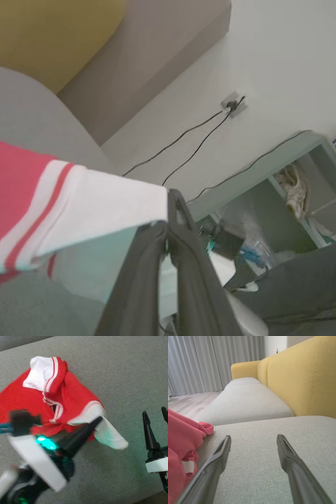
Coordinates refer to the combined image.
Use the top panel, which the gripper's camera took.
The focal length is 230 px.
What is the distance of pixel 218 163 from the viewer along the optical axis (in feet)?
3.450

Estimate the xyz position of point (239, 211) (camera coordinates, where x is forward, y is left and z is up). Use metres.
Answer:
(1.077, -0.339, -0.206)

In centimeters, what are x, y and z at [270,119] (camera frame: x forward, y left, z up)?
(98.1, -43.7, 20.7)

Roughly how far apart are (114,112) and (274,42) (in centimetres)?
69.7

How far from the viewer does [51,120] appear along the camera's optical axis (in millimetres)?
497

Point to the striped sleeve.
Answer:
(90,205)

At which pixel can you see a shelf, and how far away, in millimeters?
(265, 171), 829 millimeters

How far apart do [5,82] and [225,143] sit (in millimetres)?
822

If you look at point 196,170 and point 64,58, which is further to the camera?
point 196,170

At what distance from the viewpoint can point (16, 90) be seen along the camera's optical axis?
1.536 ft

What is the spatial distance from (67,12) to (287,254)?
121.9 centimetres

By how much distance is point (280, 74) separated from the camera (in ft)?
3.093

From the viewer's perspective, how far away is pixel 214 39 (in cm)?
89.0

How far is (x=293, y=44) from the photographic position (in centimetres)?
91.5

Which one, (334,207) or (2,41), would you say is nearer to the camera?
(2,41)

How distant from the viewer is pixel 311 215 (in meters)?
1.023

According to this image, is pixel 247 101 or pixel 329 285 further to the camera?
pixel 247 101

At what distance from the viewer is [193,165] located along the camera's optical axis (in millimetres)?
1072

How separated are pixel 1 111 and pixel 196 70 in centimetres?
80.0
